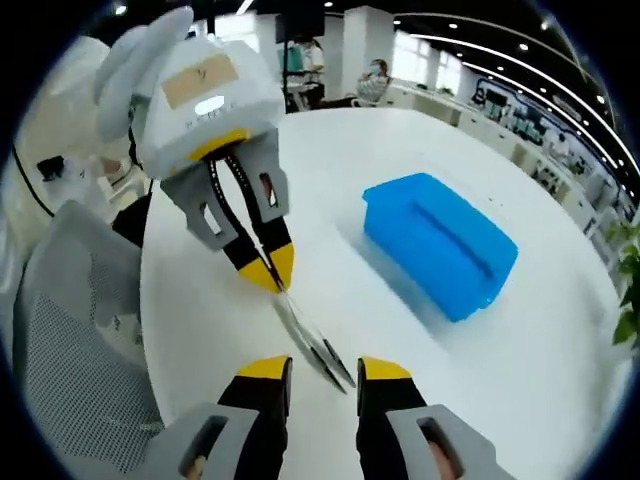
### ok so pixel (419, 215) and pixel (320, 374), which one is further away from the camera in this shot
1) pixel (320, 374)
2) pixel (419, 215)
2)

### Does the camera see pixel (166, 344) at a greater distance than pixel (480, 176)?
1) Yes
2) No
2)

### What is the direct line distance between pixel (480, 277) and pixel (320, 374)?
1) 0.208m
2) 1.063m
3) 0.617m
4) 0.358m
1)

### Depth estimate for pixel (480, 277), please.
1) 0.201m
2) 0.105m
1)

